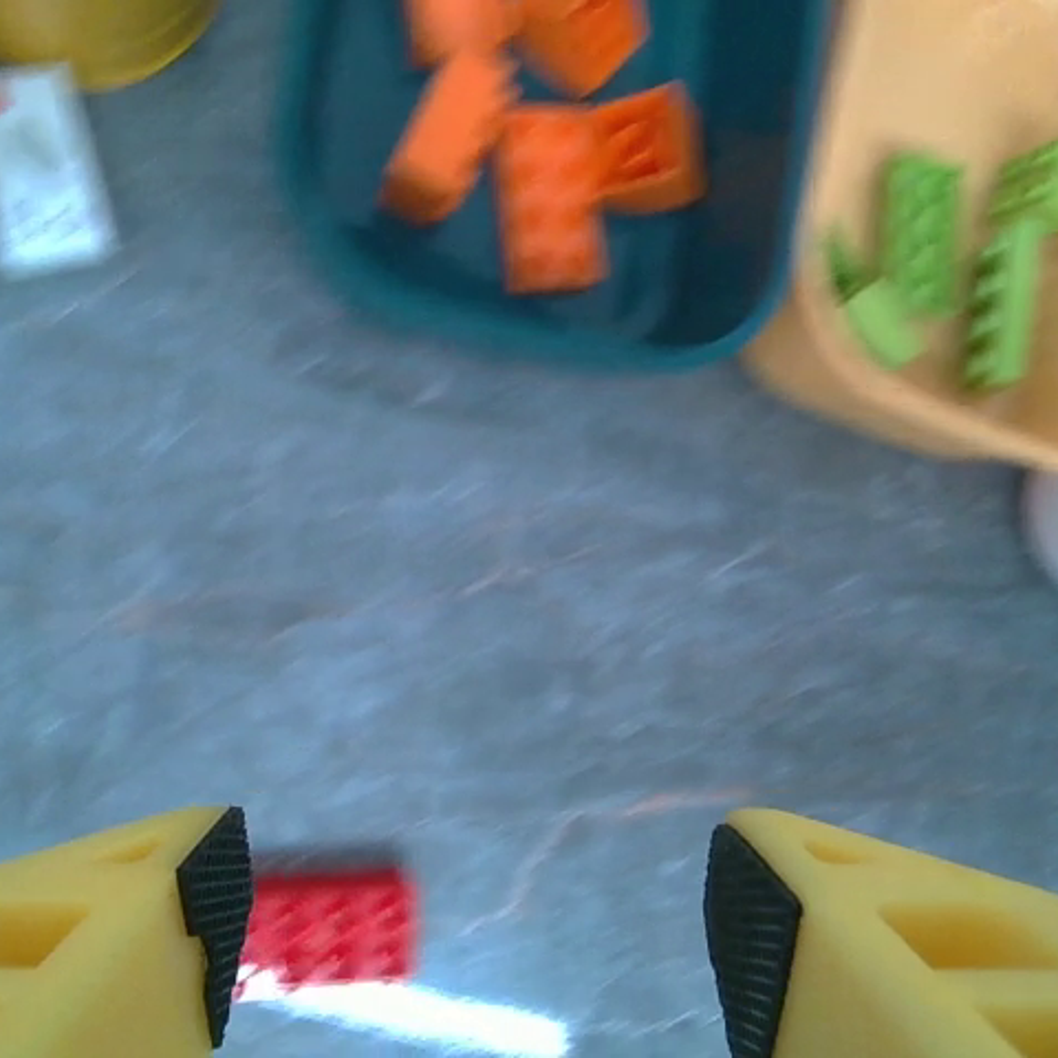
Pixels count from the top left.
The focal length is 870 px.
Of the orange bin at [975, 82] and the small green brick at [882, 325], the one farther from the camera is the orange bin.
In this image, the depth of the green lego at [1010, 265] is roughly 33.9 cm.
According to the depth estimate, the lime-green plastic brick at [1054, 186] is 34.3 cm from the camera.
